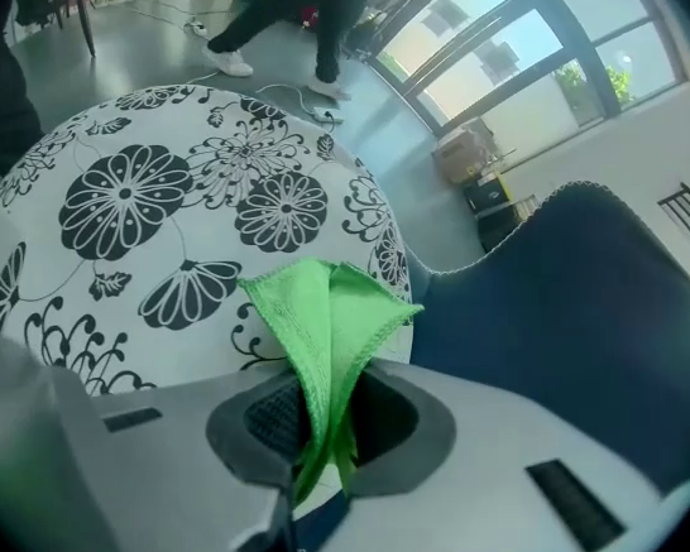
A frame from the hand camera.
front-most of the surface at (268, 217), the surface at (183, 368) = The surface at (183, 368).
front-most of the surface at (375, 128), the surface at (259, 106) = The surface at (259, 106).
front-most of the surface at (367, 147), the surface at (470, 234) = The surface at (367, 147).
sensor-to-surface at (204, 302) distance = 103mm.
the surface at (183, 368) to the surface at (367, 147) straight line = 1317mm.
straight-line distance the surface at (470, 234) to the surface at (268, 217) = 2282mm.
